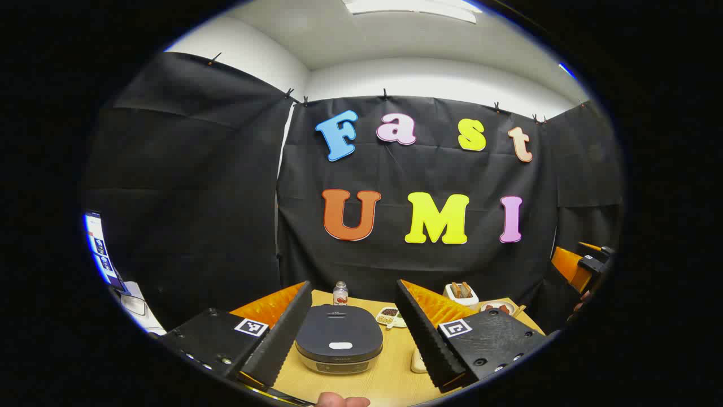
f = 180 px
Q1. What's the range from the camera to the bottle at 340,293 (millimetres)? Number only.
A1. 615

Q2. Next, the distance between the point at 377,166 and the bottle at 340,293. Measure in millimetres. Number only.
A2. 748

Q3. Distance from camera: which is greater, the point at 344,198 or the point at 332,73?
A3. point at 332,73

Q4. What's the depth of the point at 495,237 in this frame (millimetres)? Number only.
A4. 800

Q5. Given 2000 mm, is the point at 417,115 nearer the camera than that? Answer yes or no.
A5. yes

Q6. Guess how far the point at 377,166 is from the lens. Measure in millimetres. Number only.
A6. 978

